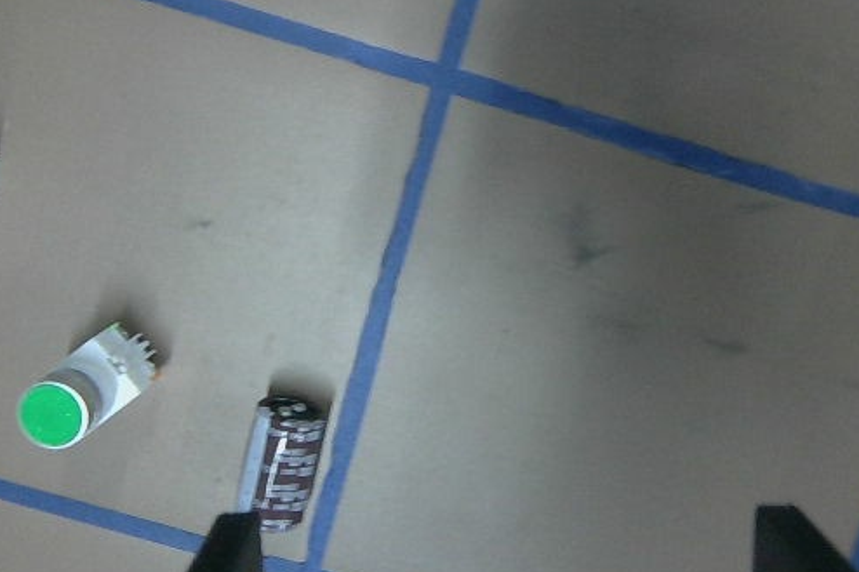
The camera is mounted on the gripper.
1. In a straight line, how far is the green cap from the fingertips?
23.7 cm
